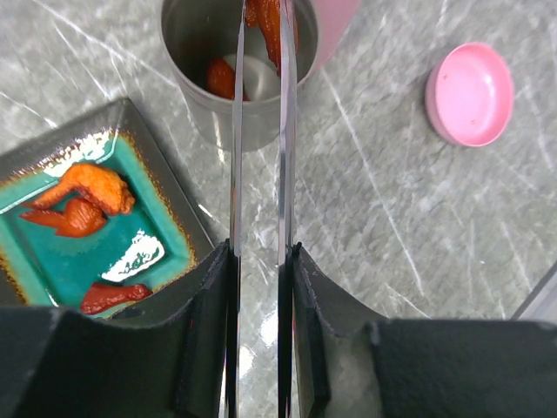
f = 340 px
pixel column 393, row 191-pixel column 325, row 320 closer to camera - pixel column 325, row 320
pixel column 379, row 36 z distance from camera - 39 centimeters
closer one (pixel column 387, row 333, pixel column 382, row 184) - pixel column 387, row 333
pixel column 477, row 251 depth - 40 centimeters
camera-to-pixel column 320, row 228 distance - 38 centimeters
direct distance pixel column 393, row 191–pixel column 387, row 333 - 38 centimeters
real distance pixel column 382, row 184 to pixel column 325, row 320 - 34 centimeters
